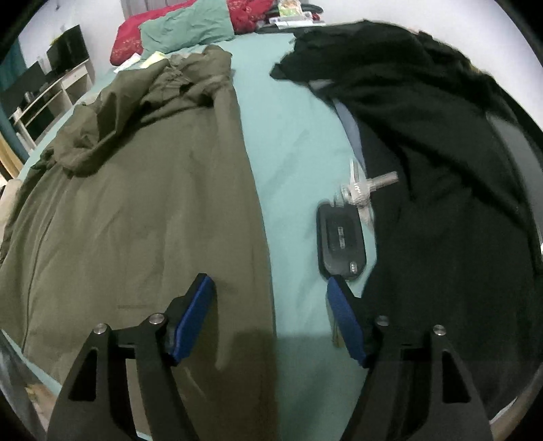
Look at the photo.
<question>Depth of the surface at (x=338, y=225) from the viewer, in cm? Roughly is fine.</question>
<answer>roughly 17 centimeters</answer>
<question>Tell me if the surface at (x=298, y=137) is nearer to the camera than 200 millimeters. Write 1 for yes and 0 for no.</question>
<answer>0</answer>
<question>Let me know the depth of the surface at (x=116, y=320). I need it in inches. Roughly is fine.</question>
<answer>roughly 5 inches</answer>
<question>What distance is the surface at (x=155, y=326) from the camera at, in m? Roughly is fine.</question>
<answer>roughly 0.07 meters</answer>
